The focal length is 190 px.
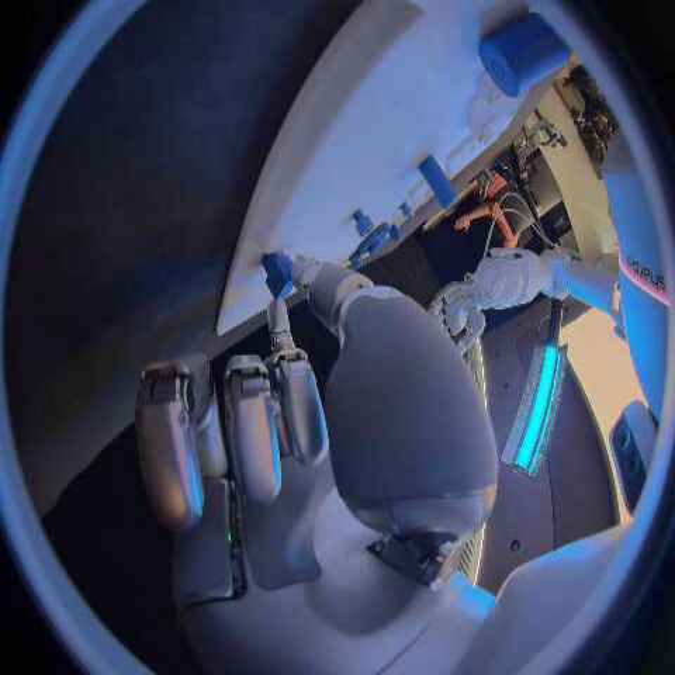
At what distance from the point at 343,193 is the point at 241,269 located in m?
0.074

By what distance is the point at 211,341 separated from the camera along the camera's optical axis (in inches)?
7.20

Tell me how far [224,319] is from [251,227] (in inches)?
3.62

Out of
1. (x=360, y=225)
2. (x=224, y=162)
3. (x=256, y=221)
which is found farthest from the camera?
(x=360, y=225)

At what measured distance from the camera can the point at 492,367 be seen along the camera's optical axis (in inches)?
75.46

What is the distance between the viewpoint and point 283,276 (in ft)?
0.361

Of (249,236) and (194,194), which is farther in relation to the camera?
(249,236)

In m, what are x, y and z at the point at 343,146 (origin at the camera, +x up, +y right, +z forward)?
(0.062, 0.005, 0.063)

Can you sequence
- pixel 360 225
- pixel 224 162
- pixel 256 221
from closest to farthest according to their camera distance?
pixel 224 162 < pixel 256 221 < pixel 360 225

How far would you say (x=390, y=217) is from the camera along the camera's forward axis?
26.1 cm

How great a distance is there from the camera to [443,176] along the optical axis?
0.113 meters

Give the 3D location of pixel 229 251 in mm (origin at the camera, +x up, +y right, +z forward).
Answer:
(42, -62, 101)

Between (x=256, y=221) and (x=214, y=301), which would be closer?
(x=256, y=221)

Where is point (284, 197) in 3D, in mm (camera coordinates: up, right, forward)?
(49, -21, 73)

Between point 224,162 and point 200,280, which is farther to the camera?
point 200,280

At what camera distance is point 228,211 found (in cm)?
7.7

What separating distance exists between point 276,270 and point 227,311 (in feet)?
0.215

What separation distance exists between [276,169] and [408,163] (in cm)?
9.8

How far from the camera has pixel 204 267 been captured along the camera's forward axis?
0.095 meters

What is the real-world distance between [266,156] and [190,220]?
0.133 ft

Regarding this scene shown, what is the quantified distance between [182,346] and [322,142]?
0.168 metres

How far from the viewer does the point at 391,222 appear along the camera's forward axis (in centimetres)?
30.4

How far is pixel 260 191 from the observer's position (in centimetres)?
7.6
